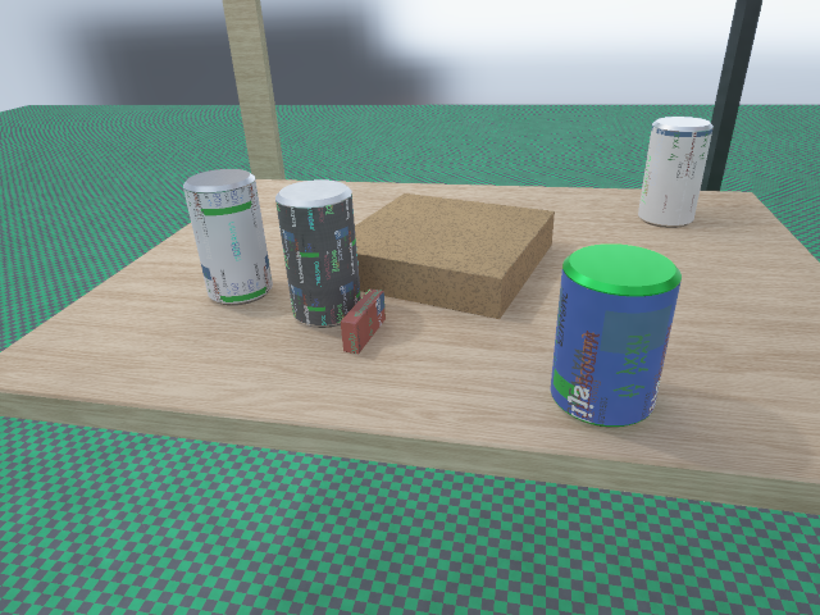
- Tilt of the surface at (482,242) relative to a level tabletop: 0 degrees
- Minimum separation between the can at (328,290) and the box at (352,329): 1.2 centimetres
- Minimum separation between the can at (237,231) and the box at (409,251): 5.4 centimetres
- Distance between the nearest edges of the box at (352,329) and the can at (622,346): 16.1 centimetres
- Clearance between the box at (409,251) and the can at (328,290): 1.7 centimetres
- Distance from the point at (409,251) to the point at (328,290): 10.3 centimetres
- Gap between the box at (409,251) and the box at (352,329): 4.1 centimetres
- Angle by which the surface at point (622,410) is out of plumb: 0 degrees
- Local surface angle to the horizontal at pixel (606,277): 2 degrees
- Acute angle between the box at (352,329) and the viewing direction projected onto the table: 21 degrees
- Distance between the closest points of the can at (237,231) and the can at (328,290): 4.2 centimetres
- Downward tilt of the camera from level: 29 degrees
